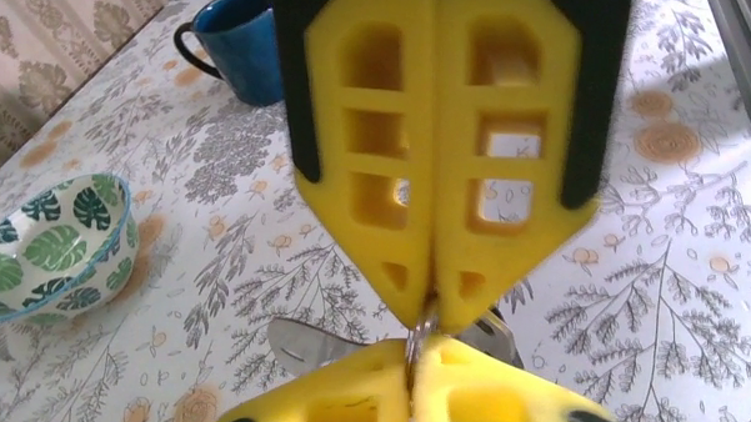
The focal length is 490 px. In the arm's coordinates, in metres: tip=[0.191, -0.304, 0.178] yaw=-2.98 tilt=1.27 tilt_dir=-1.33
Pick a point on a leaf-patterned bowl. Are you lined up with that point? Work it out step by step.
Leaf-patterned bowl: pixel (69, 242)
Where the gripper would land if lowered vertically: (412, 362)
Gap right in the picture ≈ -0.310 m
Gap up in the picture ≈ 0.199 m
Picture right, in the arm's axes = (cos(yaw), sin(yaw)) = (cos(-2.98), sin(-2.98)) = (-0.987, -0.161)
Picture up, in the arm's axes = (-sin(yaw), cos(yaw)) = (0.161, -0.987)
Move = gap right · picture right + gap up · picture up = -0.310 · (-0.987, -0.161) + 0.199 · (0.161, -0.987) = (0.338, -0.147) m
Goal = tip + move = (0.191, -0.304) + (0.338, -0.147) = (0.529, -0.451) m
Distance to move = √(0.338² + (-0.147)²) = 0.369 m
Lined up (within 0.02 m)? 0.369 ≥ 0.02, so no
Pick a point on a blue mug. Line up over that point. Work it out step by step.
Blue mug: pixel (250, 30)
Where the gripper would land if lowered vertically: (412, 362)
Gap right in the picture ≈ -0.154 m
Gap up in the picture ≈ 0.347 m
Picture right, in the arm's axes = (cos(yaw), sin(yaw)) = (cos(-2.98), sin(-2.98)) = (-0.987, -0.161)
Picture up, in the arm's axes = (-sin(yaw), cos(yaw)) = (0.161, -0.987)
Move = gap right · picture right + gap up · picture up = -0.154 · (-0.987, -0.161) + 0.347 · (0.161, -0.987) = (0.208, -0.318) m
Goal = tip + move = (0.191, -0.304) + (0.208, -0.318) = (0.399, -0.622) m
Distance to move = √(0.208² + (-0.318)²) = 0.380 m
Lined up already (within 0.02 m)? 0.380 ≥ 0.02, so no
